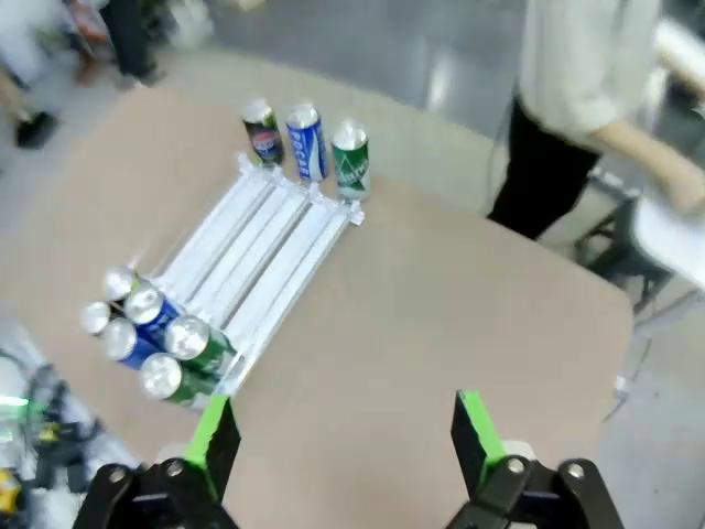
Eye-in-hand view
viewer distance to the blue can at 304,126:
53.9 cm
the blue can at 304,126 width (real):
4.7 cm
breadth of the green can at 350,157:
4.8 cm
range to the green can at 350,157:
53.6 cm
